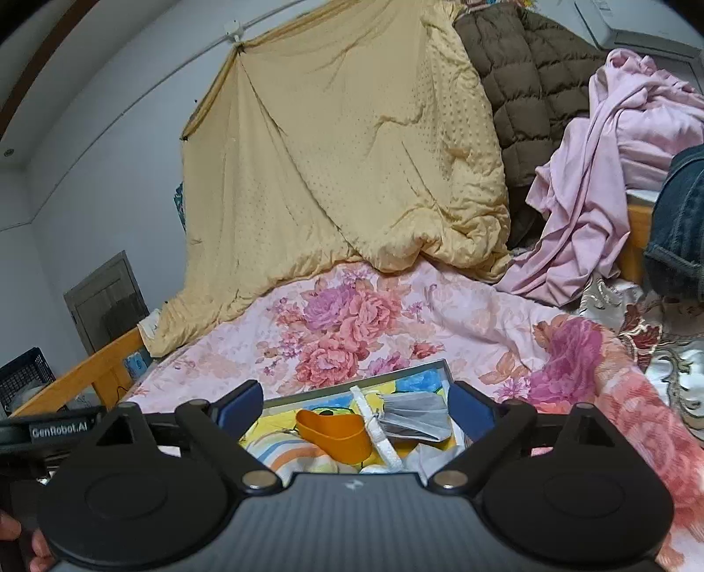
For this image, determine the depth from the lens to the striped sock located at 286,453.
It's about 28.0 centimeters away.
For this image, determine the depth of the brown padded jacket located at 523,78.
It's about 49.5 centimeters away.
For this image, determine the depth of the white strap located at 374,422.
It's about 30.0 centimeters away.
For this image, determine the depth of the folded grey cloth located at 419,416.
It's about 35.5 centimeters away.
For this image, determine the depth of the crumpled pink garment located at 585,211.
It's about 37.0 centimeters away.
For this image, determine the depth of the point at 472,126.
It's about 59.7 centimeters away.
